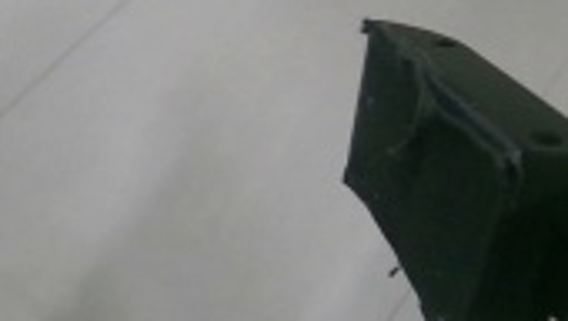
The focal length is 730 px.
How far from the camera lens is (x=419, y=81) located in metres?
0.10

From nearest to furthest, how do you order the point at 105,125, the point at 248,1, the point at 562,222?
the point at 562,222, the point at 105,125, the point at 248,1

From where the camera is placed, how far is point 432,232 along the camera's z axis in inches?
3.87

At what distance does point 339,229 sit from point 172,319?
4.1cm

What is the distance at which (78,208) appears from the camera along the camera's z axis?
152 mm

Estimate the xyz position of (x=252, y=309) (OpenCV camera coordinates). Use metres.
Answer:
(-0.007, 0.030, 0.149)

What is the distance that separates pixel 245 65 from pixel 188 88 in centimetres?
1.5

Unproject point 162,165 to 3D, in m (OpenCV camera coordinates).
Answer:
(-0.027, 0.001, 0.160)

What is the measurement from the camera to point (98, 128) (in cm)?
16.2

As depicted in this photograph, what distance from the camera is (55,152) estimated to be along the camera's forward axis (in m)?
0.16

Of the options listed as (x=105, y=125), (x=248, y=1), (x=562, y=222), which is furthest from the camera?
(x=248, y=1)

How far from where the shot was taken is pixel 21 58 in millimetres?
166

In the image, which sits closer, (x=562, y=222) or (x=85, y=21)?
(x=562, y=222)

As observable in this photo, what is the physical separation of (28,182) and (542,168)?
108 mm

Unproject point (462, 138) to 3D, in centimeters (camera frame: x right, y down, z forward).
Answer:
(2.0, -0.3, 9.0)

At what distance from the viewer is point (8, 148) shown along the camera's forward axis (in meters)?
0.15

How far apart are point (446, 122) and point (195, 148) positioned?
0.08 meters

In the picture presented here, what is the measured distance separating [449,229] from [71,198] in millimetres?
87

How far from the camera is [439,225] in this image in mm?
96

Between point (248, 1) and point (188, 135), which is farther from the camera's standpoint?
point (248, 1)

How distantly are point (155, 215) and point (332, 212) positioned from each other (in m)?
0.04

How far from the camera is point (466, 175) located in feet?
0.29
